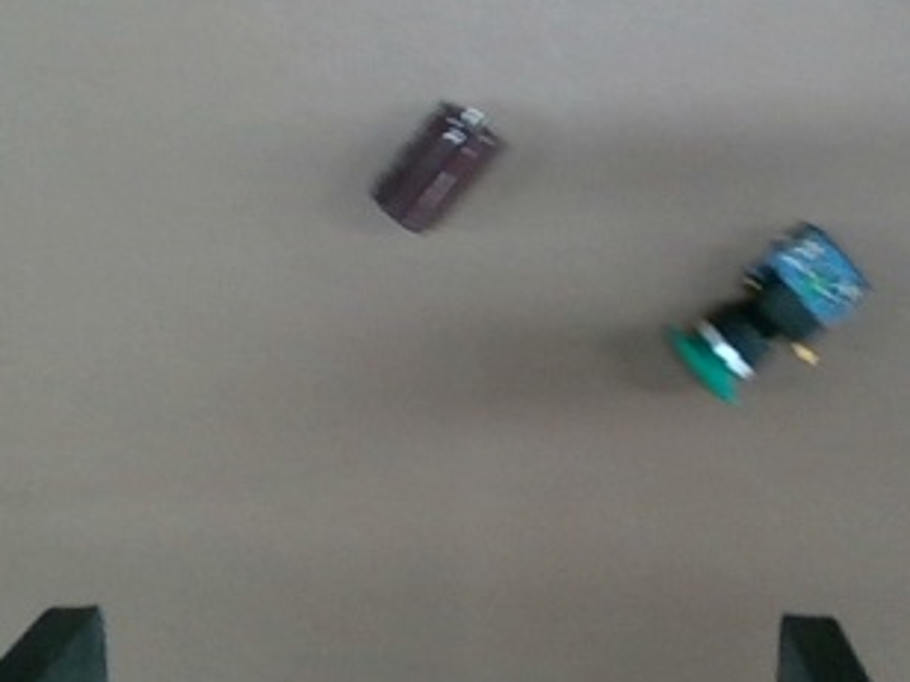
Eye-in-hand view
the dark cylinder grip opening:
0.032 metres
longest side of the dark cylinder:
0.055 metres
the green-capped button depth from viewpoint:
0.476 metres
